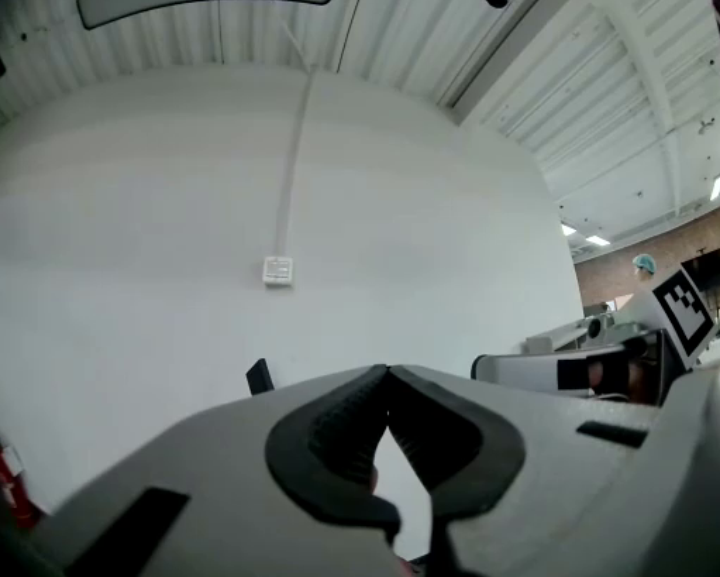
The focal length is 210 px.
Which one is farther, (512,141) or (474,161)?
(512,141)

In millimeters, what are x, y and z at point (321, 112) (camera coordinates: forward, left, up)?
(865, 217, 874)

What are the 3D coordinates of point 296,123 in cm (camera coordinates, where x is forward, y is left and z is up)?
(81.5, 31.8, 75.4)

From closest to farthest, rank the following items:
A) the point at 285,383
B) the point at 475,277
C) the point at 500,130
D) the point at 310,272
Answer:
the point at 285,383 → the point at 310,272 → the point at 475,277 → the point at 500,130

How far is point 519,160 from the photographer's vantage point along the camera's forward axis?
4.367 ft

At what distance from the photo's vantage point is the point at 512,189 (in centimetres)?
116.9

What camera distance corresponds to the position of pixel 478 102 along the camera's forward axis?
3.164 ft

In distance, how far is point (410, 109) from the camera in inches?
41.58

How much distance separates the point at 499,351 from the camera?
2.810 ft

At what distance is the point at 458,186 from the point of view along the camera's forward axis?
0.998 metres

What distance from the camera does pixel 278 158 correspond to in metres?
0.762

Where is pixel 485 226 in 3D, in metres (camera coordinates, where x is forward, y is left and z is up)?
(0.991, -0.673, 0.330)

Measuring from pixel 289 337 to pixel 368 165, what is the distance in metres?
0.776

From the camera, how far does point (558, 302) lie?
3.550 feet

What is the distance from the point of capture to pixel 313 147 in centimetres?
81.2

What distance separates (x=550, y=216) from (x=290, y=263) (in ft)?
6.382

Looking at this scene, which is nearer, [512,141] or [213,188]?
[213,188]

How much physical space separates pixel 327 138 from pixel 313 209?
394mm

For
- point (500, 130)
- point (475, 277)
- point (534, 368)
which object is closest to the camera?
point (534, 368)

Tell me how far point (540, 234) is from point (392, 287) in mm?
1270

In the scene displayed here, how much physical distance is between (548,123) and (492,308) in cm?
186.3

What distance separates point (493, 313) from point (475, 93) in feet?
4.760

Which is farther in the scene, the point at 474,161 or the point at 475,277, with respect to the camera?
the point at 474,161
